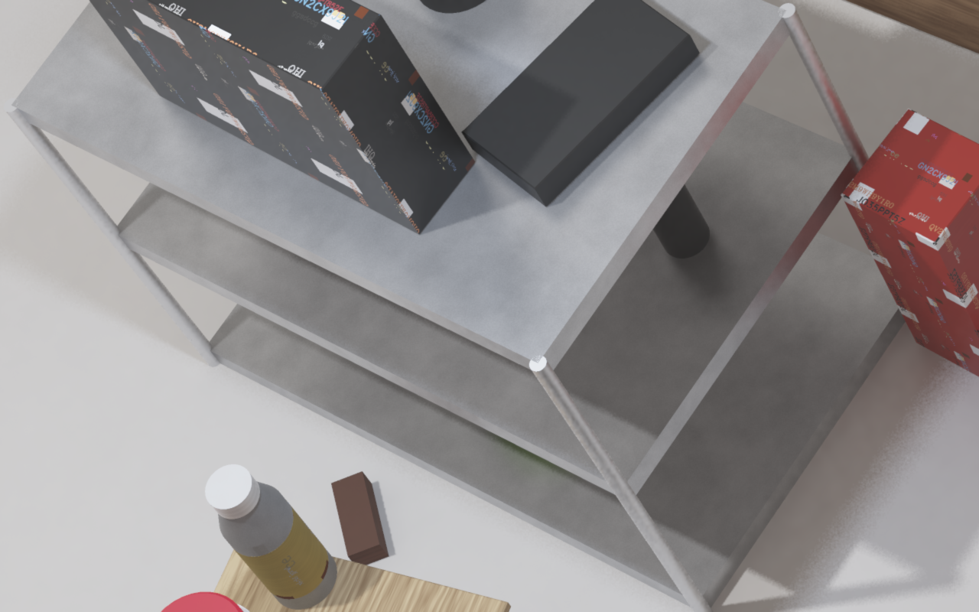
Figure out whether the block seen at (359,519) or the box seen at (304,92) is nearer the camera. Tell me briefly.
It looks like the box is nearer.
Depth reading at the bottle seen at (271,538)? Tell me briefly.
Roughly 2.47 metres from the viewpoint.
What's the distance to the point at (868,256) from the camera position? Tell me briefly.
Roughly 2.65 metres from the viewpoint.
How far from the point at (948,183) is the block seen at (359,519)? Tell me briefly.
The distance is about 0.47 metres.
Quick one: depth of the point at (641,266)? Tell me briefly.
The camera is 2.52 metres from the point at (641,266).
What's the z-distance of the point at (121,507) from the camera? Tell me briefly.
About 2.78 metres.
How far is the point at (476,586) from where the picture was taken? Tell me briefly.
Depth: 2.65 metres.
